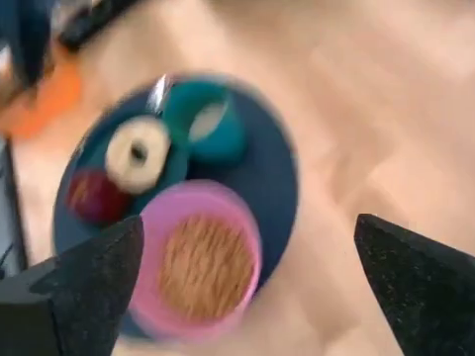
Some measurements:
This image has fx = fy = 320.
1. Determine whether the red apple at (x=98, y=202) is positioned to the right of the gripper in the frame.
no
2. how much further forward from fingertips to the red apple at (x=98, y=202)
27.4 centimetres
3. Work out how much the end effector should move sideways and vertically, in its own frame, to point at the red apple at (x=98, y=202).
16.2 centimetres to the left, 11.7 centimetres down
